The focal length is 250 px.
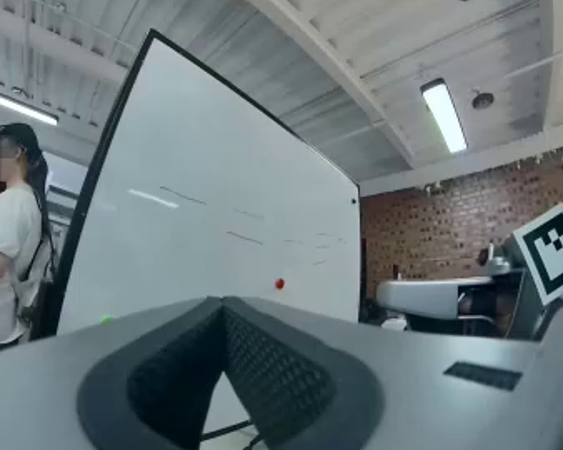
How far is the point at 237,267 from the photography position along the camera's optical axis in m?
0.695

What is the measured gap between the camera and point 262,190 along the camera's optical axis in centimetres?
80.7

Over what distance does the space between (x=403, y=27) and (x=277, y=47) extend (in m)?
1.149

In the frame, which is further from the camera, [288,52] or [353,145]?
[353,145]

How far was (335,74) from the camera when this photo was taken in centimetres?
200.0

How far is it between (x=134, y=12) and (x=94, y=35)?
2.015 feet

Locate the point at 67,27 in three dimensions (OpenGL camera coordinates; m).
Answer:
(-2.049, 1.891, -1.388)

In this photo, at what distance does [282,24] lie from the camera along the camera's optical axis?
4.897ft

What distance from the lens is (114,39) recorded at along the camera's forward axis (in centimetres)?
162.4

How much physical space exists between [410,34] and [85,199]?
2.616 m

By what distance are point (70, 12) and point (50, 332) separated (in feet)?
9.013

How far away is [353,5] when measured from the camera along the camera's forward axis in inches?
60.61

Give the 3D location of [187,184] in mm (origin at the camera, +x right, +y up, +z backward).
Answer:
(-226, 95, -572)

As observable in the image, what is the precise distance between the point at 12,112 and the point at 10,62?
3.619 ft

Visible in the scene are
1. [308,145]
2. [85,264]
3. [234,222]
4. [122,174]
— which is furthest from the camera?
[308,145]

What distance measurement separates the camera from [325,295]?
1.096 metres

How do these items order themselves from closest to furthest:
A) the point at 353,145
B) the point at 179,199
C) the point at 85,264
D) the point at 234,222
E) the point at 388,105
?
the point at 85,264, the point at 179,199, the point at 234,222, the point at 388,105, the point at 353,145

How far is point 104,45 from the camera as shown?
5.628ft

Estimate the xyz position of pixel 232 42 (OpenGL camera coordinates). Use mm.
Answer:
(-387, 1656, -1877)

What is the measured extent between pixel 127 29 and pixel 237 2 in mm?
1114

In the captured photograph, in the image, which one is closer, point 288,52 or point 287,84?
point 288,52

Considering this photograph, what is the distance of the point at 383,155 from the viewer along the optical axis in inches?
151.66

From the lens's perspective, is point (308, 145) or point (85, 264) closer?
point (85, 264)
